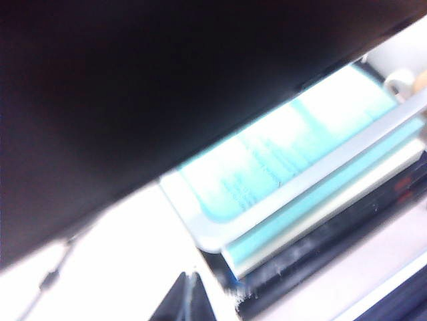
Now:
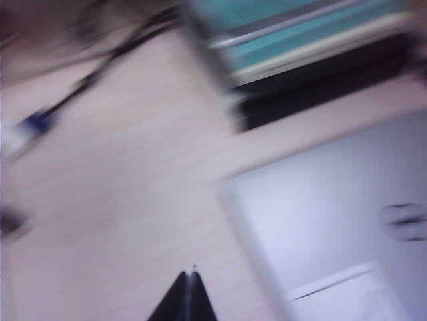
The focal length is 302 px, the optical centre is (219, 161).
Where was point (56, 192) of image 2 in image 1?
out of view
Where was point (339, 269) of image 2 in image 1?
out of view
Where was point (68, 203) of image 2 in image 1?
out of view
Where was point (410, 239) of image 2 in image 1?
out of view
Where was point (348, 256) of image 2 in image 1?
out of view
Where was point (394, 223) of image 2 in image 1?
out of view
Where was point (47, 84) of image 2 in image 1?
[6, 286]
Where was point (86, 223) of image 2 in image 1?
out of view
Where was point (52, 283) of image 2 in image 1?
out of view
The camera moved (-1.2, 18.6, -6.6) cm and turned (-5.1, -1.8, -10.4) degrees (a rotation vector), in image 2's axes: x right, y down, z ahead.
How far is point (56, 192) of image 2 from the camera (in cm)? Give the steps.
Same point in image 1: out of view, so can't triangulate
Depth ≈ 37.1 cm
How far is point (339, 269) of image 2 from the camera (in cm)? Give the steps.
Same point in image 1: out of view, so can't triangulate
Depth ≈ 29.8 cm
